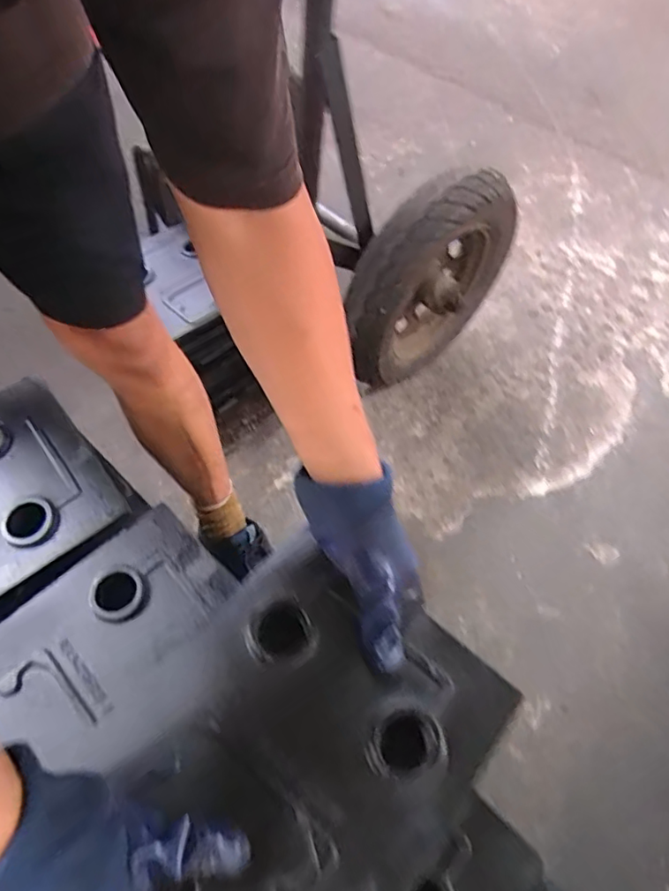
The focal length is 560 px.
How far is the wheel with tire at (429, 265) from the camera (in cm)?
99.9
